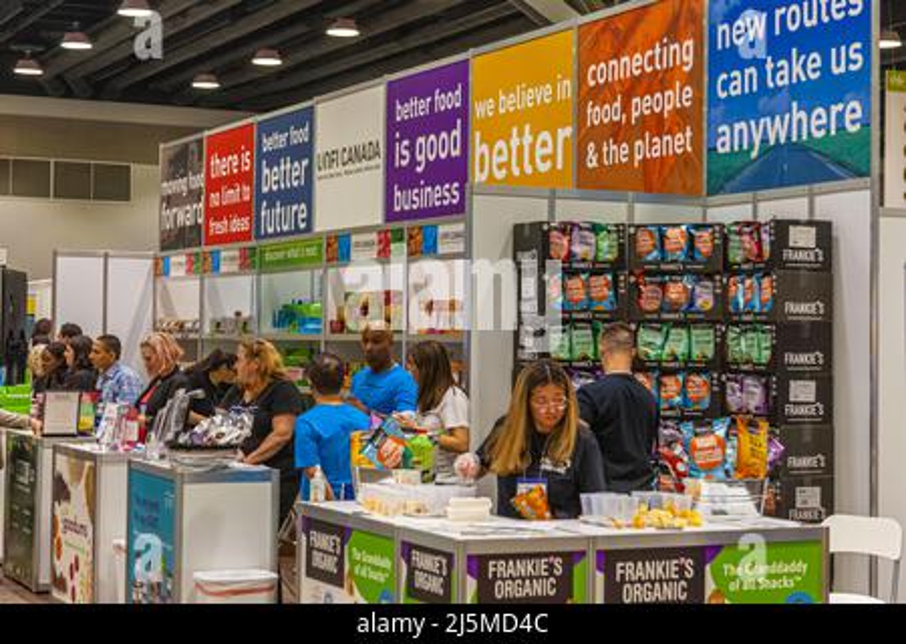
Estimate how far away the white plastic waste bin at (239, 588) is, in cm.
562.9
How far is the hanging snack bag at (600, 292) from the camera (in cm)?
696.5
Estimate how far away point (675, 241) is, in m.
6.90
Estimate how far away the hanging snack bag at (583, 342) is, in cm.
699.2
